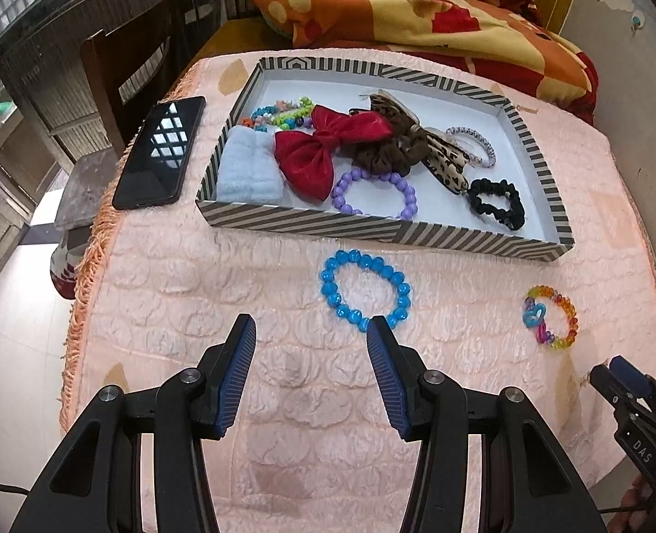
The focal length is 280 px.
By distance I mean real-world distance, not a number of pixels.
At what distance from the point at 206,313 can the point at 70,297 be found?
89.9 centimetres

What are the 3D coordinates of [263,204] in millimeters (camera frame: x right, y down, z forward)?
(-43, -41, 184)

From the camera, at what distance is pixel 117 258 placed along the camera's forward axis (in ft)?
0.65

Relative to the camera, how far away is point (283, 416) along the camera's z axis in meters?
0.17

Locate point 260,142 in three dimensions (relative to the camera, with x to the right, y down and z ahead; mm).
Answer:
(-54, -101, 212)

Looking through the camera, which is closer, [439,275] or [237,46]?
[439,275]

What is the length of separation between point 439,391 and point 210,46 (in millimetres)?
581

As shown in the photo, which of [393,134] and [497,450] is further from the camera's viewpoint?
[393,134]

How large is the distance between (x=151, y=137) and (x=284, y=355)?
26.9 centimetres

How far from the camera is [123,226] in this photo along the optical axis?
0.687 ft

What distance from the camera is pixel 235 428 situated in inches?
6.32

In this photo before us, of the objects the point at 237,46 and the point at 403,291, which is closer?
the point at 403,291

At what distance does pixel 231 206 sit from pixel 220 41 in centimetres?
44.7

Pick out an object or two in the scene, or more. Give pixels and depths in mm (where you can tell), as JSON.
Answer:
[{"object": "black phone", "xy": [158, 152], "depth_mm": 238}, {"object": "striped box", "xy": [388, 230], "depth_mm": 199}, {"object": "black scrunchie", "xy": [495, 203]}, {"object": "dark wooden chair", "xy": [129, 55], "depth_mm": 258}, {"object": "blue bead bracelet", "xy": [365, 294]}, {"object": "purple bead bracelet", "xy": [373, 193]}]

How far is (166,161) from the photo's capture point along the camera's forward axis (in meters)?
0.23

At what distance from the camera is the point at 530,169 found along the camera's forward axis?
25.5cm

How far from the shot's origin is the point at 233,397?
8.3 centimetres

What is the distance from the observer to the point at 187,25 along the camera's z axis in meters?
0.45
